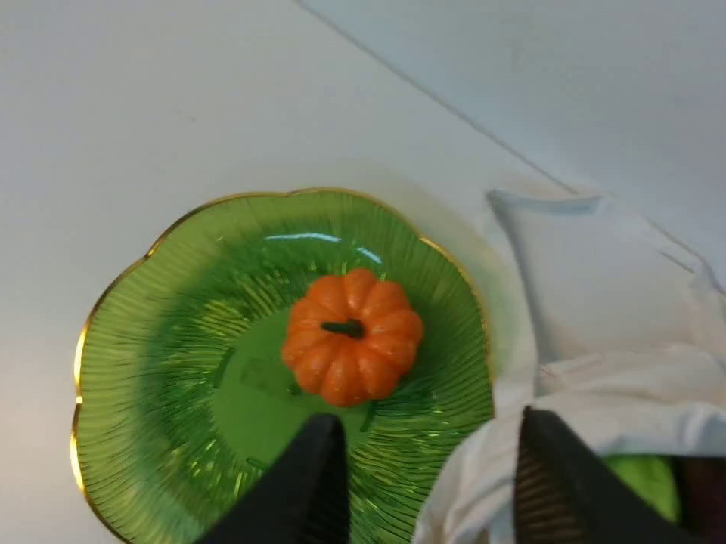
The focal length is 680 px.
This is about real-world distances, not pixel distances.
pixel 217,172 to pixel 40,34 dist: 16.1cm.
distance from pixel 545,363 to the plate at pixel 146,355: 24.0cm.
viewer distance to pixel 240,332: 42.4cm.
